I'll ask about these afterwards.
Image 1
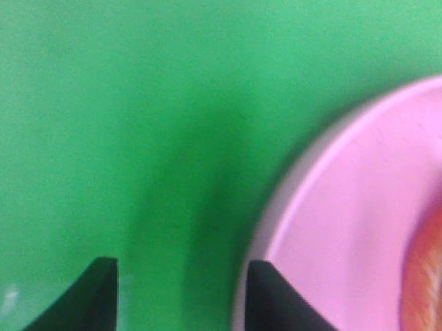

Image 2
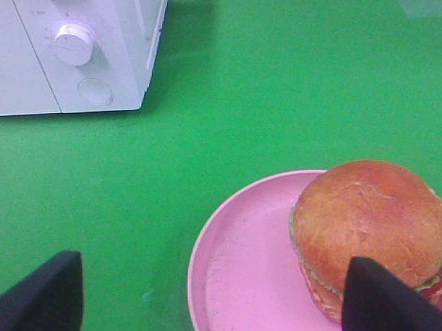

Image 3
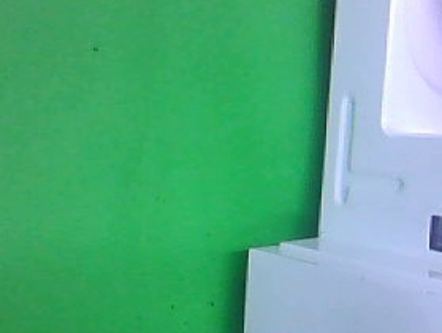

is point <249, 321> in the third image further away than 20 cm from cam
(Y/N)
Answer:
Y
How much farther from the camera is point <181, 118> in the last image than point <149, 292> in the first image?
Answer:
10.3 cm
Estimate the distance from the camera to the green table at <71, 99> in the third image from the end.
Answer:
approx. 16.9 cm
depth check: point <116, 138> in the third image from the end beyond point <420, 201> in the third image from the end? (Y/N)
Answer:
N
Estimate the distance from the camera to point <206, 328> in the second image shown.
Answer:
approx. 34.2 cm
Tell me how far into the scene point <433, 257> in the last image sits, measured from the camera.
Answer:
approx. 25.8 cm
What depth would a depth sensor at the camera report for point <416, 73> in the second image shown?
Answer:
approx. 53.4 cm
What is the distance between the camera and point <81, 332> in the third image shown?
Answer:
approx. 26.9 cm
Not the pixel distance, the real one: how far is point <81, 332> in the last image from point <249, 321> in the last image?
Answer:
approx. 6.1 cm
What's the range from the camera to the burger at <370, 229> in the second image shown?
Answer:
approx. 28.6 cm
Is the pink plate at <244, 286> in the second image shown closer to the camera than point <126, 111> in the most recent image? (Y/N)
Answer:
N
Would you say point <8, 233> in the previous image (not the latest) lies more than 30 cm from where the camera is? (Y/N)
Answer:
Y
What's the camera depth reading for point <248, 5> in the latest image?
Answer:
approx. 29.8 cm
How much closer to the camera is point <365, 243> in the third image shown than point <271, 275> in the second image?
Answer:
9.4 cm
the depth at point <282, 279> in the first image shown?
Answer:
approx. 10.6 cm
